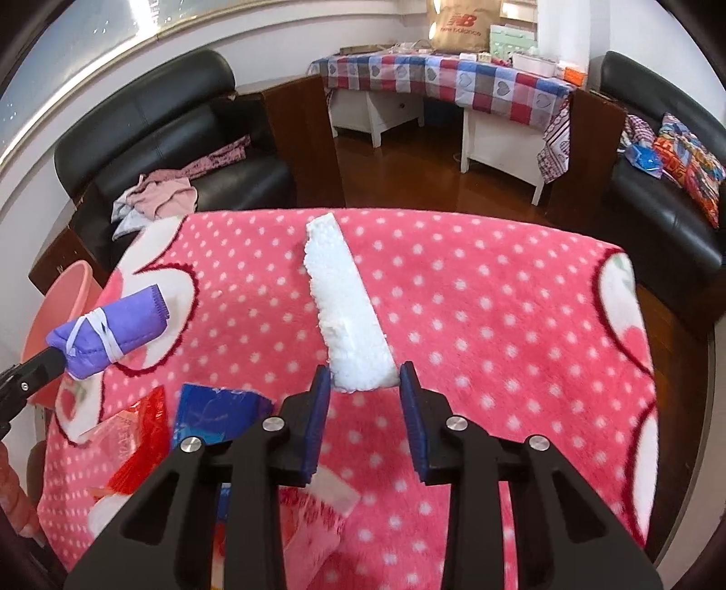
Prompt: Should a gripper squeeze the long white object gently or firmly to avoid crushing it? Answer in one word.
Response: Gently

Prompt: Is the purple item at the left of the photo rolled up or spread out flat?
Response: Rolled up

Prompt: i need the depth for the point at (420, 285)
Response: Around 177 mm

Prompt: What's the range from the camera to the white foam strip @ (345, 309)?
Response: Around 135 mm

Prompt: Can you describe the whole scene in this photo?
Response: Dark gripper fingers reach over a table covered with a pink, white-dotted cloth, with a long white object near their tips and colourful packets to the left. Behind the table are black padded seats, and a white table with a checked cloth holds a paper bag and other items.

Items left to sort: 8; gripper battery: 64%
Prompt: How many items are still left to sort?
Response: There are 8 items left to sort.

